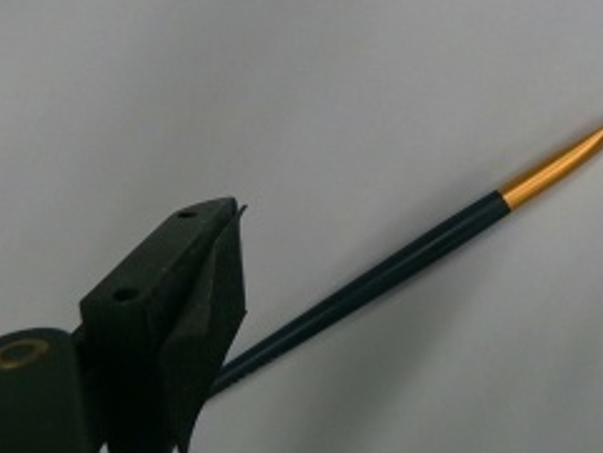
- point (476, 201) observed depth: 15 cm
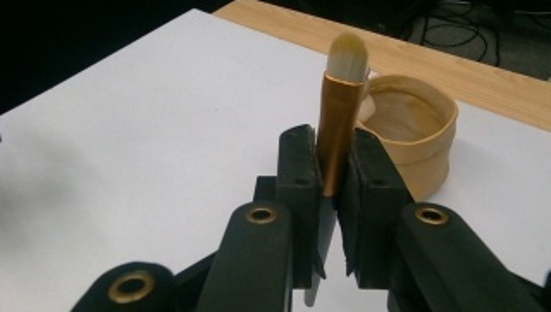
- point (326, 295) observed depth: 25 cm
